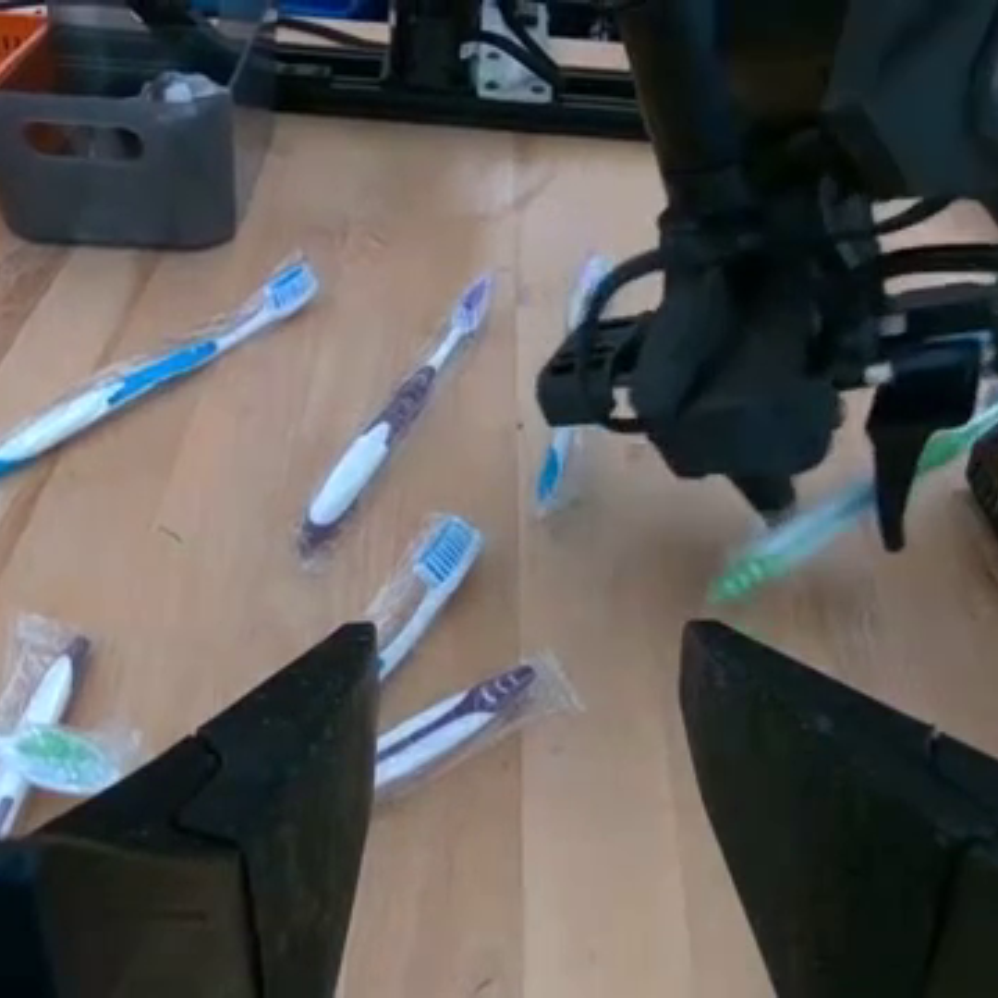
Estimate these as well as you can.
If the hand keeps moving straight where it points, how far until the fingertips are level with the green toothbrush at (x=838, y=522)?
=> The green toothbrush at (x=838, y=522) is 8.6 inches ahead.
In this picture, the green toothbrush at (x=838, y=522) is left of the gripper or right?
=> Right, no doubt.
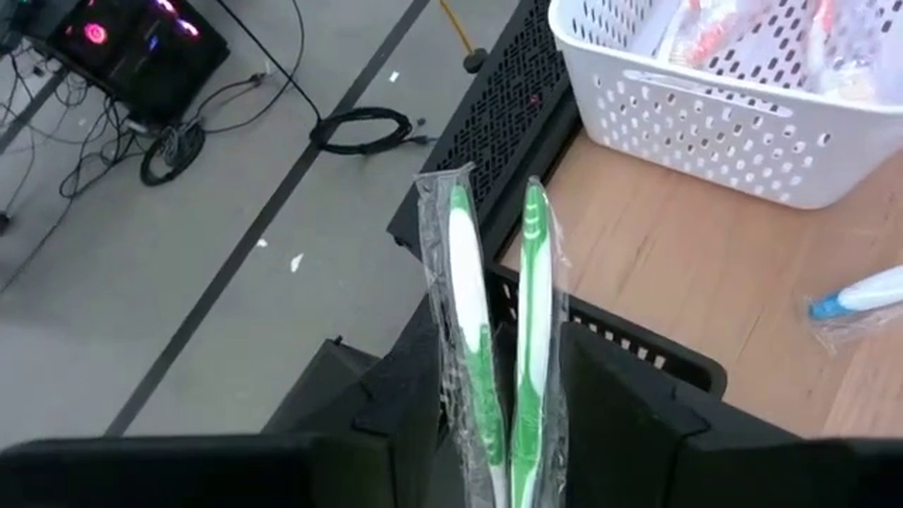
If the hand keeps moving straight where it points, how far until the fingertips are level with the blue-tipped toothbrush at (x=861, y=295)?
=> The blue-tipped toothbrush at (x=861, y=295) is 3.0 inches ahead.
In this picture, the blue-tipped toothbrush at (x=861, y=295) is left of the gripper or right?
=> Right, no doubt.
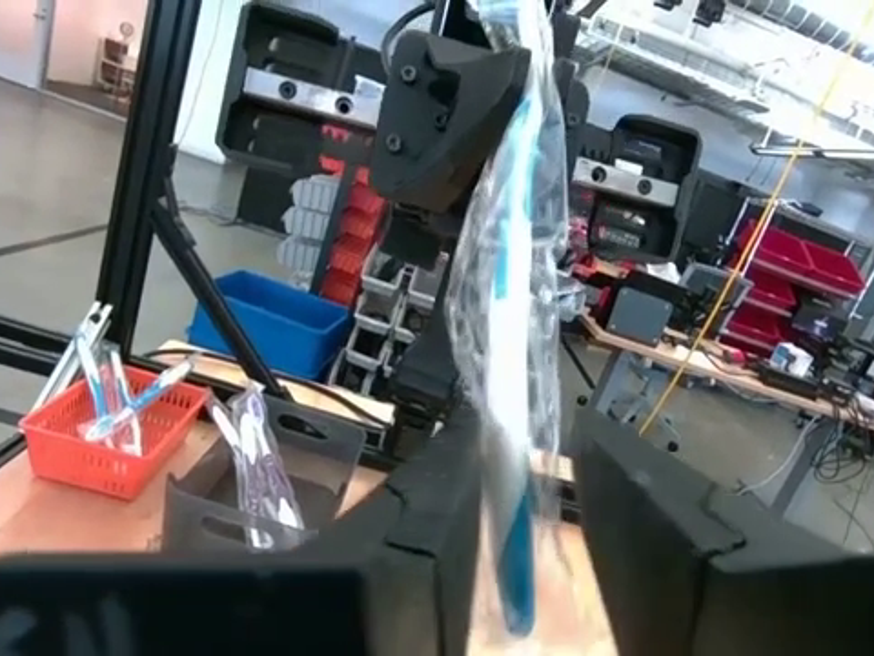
If the hand keeps moving straight where it points, how far until the fingertips are level with the wrapper at (x=508, y=365)?
=> The wrapper at (x=508, y=365) is 0.2 inches ahead.
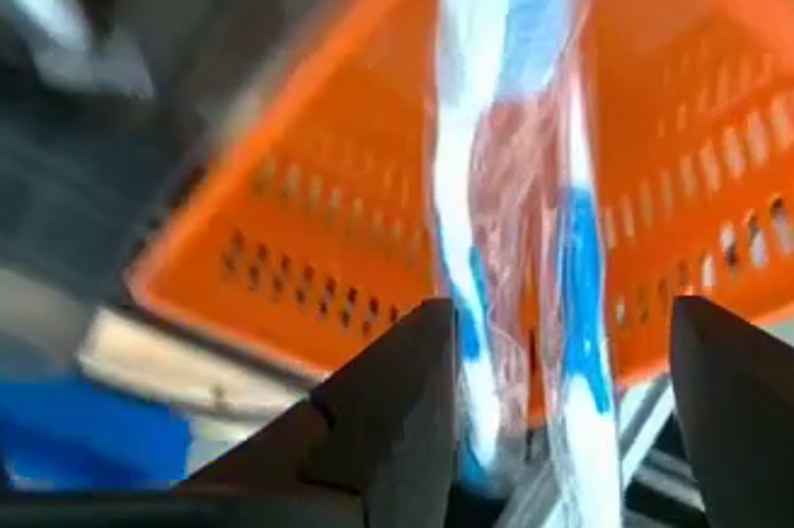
If the hand keeps moving straight where it points, how far until the fingertips are level with the orange basket at (x=768, y=158)?
=> The orange basket at (x=768, y=158) is 3.0 inches ahead.
